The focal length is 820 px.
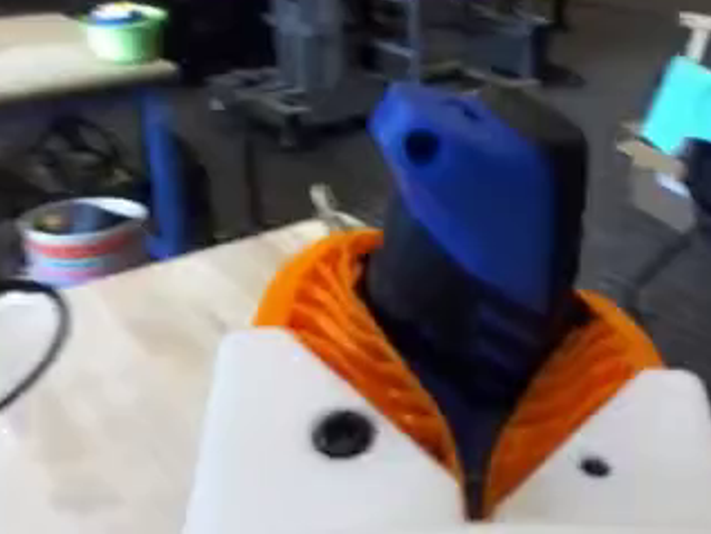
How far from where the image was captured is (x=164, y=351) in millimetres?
856

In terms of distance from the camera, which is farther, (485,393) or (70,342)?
(70,342)

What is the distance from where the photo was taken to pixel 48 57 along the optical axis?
6.045 ft

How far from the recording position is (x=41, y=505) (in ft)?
2.208

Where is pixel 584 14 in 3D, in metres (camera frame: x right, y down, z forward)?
(1.890, -2.096, 6.523)

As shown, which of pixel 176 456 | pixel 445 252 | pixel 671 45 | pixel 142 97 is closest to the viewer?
pixel 445 252

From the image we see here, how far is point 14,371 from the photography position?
0.831 metres

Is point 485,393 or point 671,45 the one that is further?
point 671,45

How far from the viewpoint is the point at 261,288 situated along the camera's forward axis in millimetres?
964

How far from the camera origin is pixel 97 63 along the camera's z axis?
1795 millimetres

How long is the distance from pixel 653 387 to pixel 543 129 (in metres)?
0.057

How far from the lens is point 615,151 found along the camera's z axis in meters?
3.839

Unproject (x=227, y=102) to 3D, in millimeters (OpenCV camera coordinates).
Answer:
(-590, -777, 3920)

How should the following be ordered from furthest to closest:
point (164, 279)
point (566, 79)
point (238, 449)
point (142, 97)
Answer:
point (566, 79)
point (142, 97)
point (164, 279)
point (238, 449)

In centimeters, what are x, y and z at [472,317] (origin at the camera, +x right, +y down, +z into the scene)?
(2.5, 1.1, 17.2)

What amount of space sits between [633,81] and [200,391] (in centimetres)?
466.8

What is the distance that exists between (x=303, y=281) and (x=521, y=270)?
45mm

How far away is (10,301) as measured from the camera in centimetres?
94.2

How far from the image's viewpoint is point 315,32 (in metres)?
3.826

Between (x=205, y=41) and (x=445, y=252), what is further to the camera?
(x=205, y=41)

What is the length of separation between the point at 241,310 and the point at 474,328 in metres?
0.761

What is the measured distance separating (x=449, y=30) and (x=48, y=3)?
1928 millimetres

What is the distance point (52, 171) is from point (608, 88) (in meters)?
3.493
